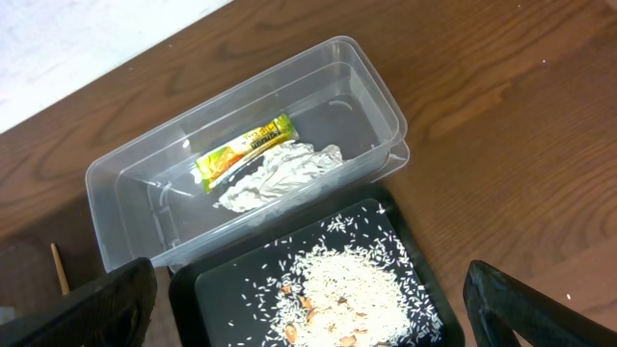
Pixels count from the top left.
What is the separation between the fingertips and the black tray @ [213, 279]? 31.8 centimetres
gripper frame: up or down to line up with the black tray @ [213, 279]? down
